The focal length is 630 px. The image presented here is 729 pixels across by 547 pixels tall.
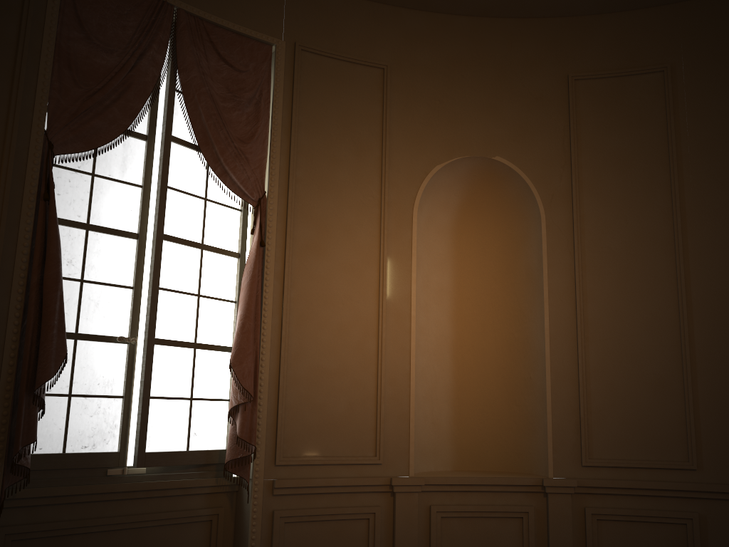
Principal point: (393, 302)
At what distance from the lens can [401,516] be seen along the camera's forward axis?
158 inches

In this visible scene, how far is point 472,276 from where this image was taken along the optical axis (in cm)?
489

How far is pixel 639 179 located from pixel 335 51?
232 centimetres

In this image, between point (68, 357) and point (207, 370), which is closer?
point (68, 357)

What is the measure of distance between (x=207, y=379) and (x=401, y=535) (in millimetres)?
1568

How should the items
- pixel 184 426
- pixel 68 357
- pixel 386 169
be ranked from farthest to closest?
pixel 386 169 → pixel 184 426 → pixel 68 357

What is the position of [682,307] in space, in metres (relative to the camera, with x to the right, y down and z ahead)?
(1.93, 0.03, 4.21)

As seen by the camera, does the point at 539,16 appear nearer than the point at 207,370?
No

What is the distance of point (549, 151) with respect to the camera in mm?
4594

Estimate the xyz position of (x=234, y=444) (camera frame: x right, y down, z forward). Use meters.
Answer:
(-0.95, 0.84, 3.76)

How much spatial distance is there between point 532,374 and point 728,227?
1.63 meters

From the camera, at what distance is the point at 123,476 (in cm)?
350

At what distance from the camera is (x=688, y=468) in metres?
4.03

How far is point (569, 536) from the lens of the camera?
407 centimetres

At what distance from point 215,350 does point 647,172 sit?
3187 mm

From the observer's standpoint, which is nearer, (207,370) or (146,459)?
(146,459)

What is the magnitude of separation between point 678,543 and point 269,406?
8.92ft

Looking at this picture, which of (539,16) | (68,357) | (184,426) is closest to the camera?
(68,357)

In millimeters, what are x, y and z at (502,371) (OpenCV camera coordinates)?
(810, 513, 4708)

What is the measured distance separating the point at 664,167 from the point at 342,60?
238 cm

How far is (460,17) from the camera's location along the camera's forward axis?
4770 mm

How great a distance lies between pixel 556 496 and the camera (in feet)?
13.5

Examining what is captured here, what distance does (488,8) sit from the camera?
4.69 m
